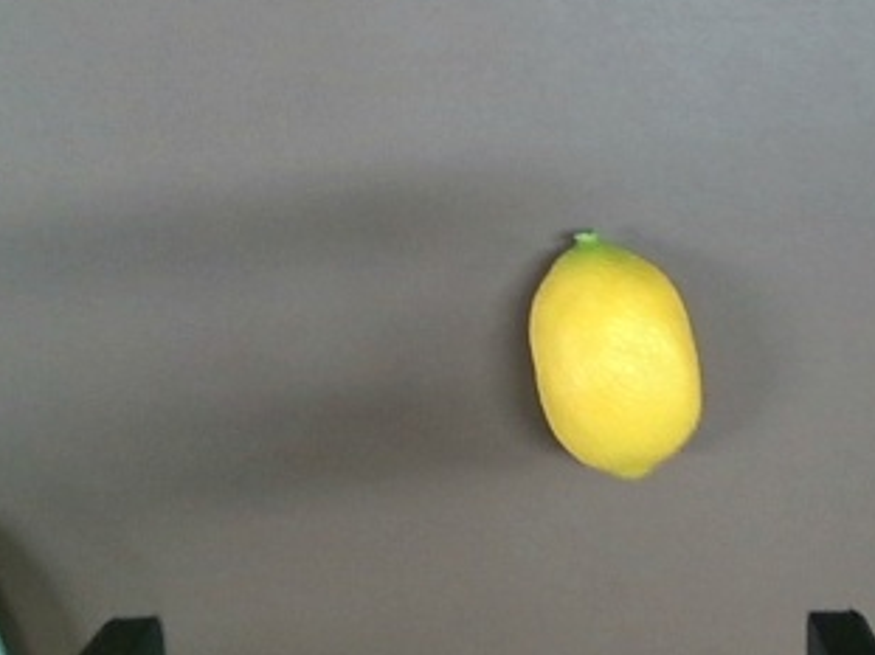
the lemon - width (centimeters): 6
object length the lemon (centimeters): 9
